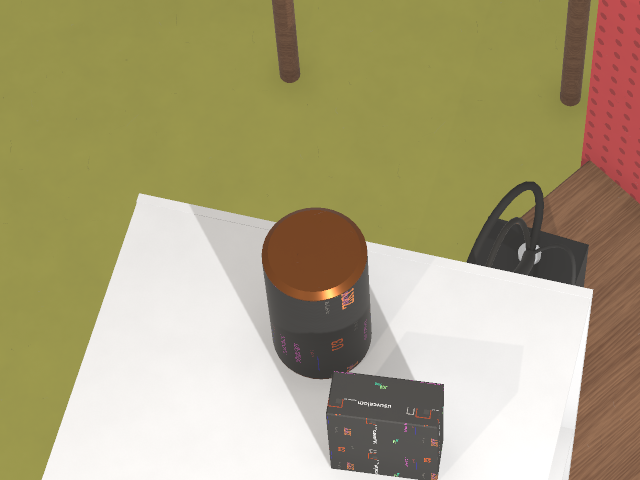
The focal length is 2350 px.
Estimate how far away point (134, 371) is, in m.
1.56
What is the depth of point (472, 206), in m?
3.08
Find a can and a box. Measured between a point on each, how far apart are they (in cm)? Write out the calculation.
Can: pixel (318, 292), depth ~ 144.6 cm
Box: pixel (385, 425), depth ~ 144.6 cm
Gap across the image ~ 9.2 cm
Depth gap = 144.6 - 144.6 = 0.0 cm
Total distance = sqrt(gap across the image**2 + depth gap**2) = sqrt(9.2**2 + 0.0**2) = 9.2 cm
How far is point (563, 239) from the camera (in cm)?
216.4
